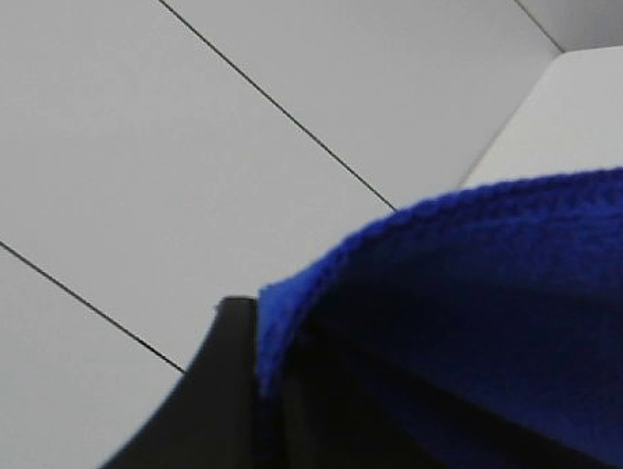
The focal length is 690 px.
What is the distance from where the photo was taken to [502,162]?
1.111 m

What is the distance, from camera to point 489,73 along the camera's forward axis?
1152 millimetres

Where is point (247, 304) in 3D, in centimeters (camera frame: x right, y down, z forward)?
(-1.0, 1.1, 11.3)

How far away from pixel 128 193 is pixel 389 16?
0.488m

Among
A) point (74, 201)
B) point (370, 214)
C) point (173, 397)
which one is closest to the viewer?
point (173, 397)

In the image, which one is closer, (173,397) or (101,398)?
(173,397)

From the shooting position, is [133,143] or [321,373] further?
[133,143]

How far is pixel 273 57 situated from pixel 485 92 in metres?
0.379

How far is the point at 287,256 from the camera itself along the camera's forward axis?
1046 millimetres

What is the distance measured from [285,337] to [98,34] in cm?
88.0

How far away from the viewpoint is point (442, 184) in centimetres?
114.7

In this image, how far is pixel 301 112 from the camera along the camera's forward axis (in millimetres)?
1030

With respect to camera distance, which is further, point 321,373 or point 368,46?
point 368,46

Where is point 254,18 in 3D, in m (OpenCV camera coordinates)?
(-0.082, -0.313, 0.975)

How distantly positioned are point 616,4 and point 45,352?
43.33 inches

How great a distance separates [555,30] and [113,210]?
0.798m

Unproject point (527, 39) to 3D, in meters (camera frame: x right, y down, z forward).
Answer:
(0.363, -0.329, 1.171)

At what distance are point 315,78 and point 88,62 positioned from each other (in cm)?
33.8

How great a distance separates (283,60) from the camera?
3.299 ft

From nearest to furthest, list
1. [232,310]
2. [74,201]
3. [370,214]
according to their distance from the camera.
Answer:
1. [232,310]
2. [74,201]
3. [370,214]

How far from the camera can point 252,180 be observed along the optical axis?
1.009m

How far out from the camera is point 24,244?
0.886m

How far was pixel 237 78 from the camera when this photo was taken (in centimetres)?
97.7
